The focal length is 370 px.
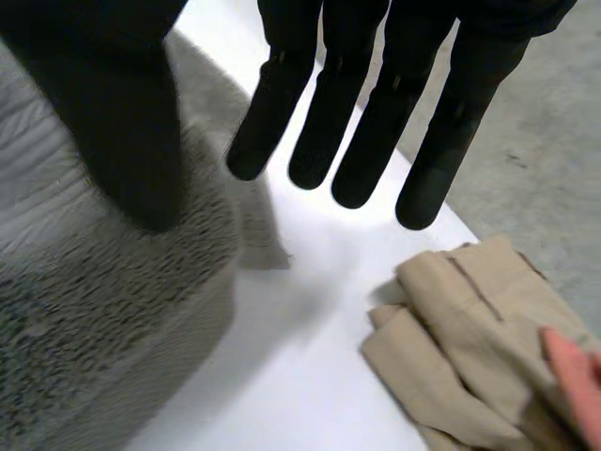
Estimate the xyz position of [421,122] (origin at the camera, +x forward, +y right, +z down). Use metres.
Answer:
(0.552, 0.186, -0.149)

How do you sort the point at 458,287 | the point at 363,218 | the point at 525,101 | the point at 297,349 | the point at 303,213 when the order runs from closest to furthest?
the point at 297,349 → the point at 458,287 → the point at 303,213 → the point at 363,218 → the point at 525,101

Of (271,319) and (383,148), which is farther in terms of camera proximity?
(271,319)

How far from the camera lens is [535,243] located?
0.522 metres

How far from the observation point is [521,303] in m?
0.270

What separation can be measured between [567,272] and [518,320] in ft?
1.192

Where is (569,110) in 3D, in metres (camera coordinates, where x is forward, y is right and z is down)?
(0.465, 0.346, -0.142)

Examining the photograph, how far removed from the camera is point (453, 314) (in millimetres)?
201

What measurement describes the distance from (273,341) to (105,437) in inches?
2.99

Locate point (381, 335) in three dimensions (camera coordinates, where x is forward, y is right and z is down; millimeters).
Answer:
(198, 45, 61)

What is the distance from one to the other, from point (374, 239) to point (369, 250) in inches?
0.85

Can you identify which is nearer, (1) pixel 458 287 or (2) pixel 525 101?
(1) pixel 458 287

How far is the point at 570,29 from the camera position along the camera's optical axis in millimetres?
444

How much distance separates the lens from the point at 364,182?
13.1 centimetres

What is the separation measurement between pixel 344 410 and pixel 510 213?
469mm

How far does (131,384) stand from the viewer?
0.118 metres

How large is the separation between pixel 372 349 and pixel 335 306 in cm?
3.1

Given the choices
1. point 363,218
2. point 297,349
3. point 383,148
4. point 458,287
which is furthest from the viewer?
point 363,218

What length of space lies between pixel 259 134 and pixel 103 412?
101 millimetres

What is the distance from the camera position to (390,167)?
0.473m

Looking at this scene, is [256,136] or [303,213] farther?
[303,213]

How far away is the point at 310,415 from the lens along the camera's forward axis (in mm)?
155

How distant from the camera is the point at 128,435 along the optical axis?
0.362 ft
